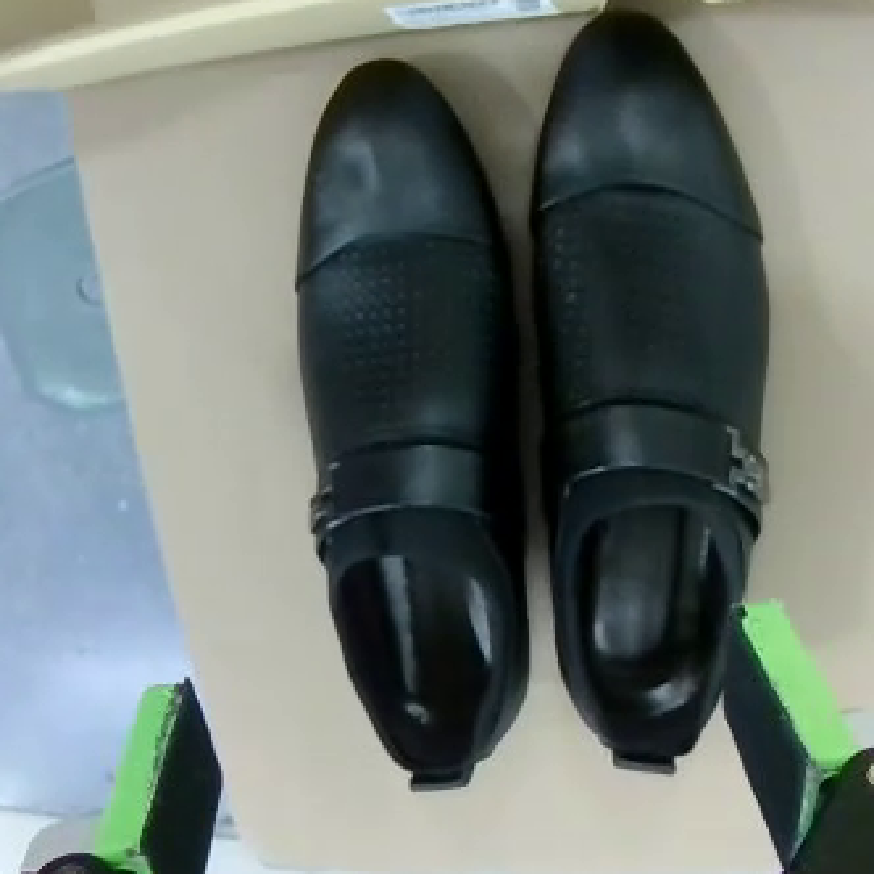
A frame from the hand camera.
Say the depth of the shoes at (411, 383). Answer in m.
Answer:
Close to 0.331 meters.
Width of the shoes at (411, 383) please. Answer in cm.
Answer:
Something like 8.0 centimeters.
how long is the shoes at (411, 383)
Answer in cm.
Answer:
Maybe 27.7 centimeters.
